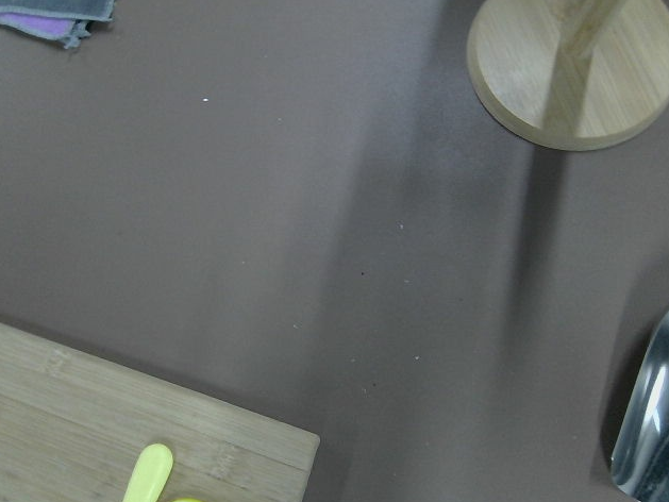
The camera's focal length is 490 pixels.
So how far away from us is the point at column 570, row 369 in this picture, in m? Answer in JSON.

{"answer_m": 0.324}

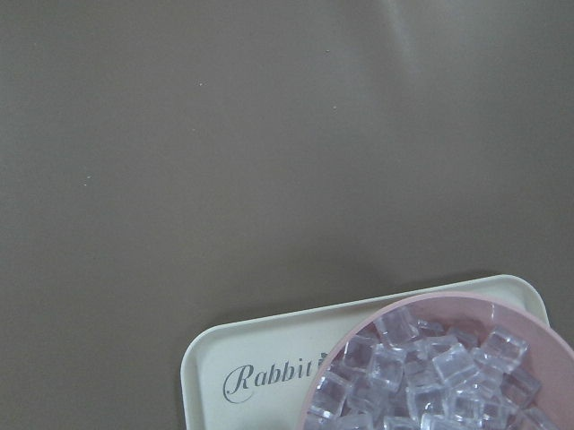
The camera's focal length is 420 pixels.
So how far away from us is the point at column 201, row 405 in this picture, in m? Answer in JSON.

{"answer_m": 0.330}

